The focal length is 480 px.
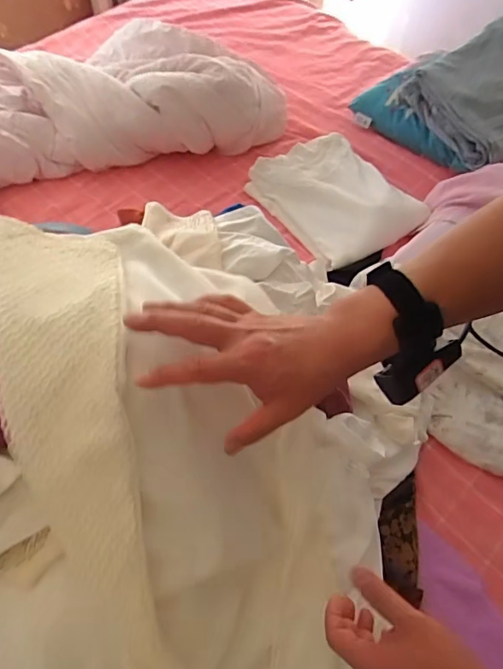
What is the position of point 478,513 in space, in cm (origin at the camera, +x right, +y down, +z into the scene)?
(34.5, 27.5, 71.5)

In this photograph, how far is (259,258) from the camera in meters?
0.692

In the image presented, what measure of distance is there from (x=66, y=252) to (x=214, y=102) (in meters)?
0.732

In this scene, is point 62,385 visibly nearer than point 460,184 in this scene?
Yes

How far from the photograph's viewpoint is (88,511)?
353 mm

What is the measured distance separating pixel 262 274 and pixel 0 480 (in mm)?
436

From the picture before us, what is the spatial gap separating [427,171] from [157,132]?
611mm

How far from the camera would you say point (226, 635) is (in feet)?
1.451

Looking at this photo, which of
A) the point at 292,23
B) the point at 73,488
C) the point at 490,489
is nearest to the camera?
the point at 73,488

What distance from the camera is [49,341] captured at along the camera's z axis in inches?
14.70

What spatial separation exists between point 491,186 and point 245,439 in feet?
2.650

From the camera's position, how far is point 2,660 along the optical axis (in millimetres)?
353

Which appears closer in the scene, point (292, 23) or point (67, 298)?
point (67, 298)

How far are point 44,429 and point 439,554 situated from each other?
0.591 meters

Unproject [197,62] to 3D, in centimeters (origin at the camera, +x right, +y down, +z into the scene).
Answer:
(-11.9, -57.9, 109.4)

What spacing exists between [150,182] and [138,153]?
0.081 metres

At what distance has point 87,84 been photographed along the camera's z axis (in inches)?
43.86

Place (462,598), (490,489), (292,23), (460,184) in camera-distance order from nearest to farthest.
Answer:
(462,598) < (490,489) < (460,184) < (292,23)

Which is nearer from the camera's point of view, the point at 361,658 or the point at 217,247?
the point at 361,658

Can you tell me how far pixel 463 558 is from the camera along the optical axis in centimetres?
67.5

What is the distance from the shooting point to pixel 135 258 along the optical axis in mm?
511

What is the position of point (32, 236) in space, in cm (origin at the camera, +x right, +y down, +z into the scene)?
(-21.3, -9.3, 47.3)

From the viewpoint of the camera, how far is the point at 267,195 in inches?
42.21
